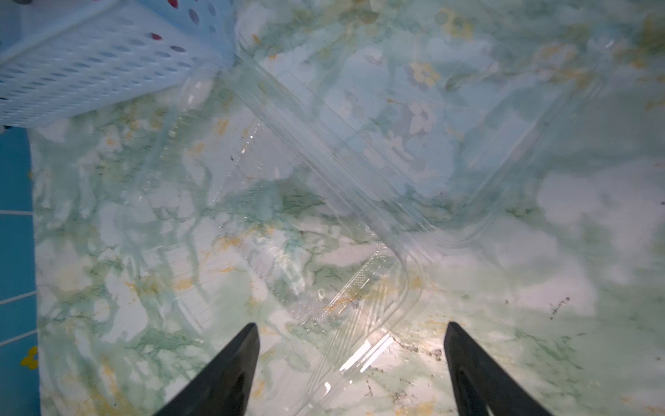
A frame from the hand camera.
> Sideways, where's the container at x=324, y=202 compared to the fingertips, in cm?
1.7 centimeters to the left, approximately.
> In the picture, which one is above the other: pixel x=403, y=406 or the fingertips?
The fingertips appear above pixel x=403, y=406 in the picture.
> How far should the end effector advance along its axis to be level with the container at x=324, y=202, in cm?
Approx. 9.4 centimeters.
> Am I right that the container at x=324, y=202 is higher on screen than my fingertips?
Yes.
